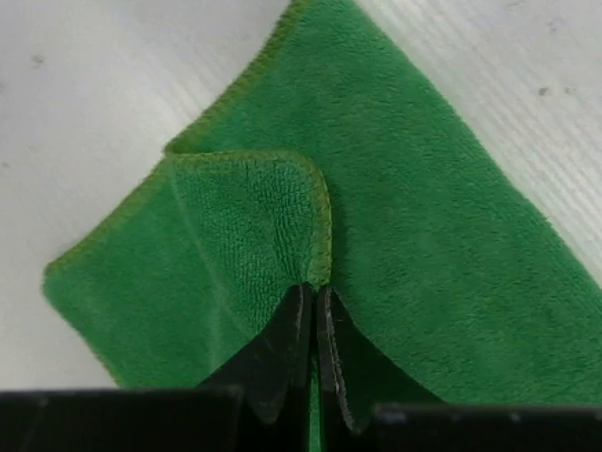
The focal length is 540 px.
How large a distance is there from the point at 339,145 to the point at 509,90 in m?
0.052

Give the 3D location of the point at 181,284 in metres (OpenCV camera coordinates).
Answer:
(-0.041, 0.020, 0.187)

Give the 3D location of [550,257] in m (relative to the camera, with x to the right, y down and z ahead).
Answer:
(0.073, 0.009, 0.156)

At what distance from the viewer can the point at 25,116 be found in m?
0.194

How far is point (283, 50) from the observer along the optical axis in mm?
166

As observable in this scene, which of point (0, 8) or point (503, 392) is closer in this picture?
point (503, 392)

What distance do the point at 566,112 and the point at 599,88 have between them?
11 millimetres

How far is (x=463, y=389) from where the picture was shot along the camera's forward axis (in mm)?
168

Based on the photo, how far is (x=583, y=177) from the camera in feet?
0.505

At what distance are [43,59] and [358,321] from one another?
0.139 metres

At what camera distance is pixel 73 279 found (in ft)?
0.650

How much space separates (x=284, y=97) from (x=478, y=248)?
75 millimetres

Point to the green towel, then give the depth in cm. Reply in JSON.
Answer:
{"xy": [460, 254], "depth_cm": 16.1}

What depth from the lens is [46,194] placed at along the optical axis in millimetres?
197

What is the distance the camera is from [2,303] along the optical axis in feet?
0.688

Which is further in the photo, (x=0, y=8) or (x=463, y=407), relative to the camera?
(x=0, y=8)

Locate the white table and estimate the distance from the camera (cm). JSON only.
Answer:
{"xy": [75, 33], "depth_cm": 18.4}

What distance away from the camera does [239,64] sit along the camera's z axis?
0.173m

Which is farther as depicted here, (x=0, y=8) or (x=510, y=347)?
(x=0, y=8)
